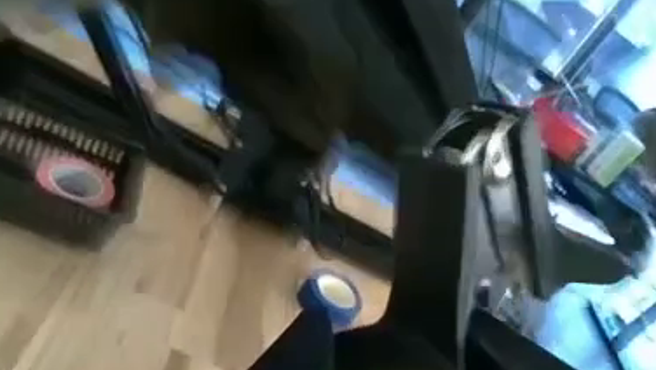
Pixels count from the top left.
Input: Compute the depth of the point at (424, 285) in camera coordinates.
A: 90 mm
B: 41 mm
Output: A
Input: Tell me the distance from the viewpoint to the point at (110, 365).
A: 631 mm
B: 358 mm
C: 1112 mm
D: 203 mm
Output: B
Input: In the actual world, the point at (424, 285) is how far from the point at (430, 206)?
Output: 13 mm.
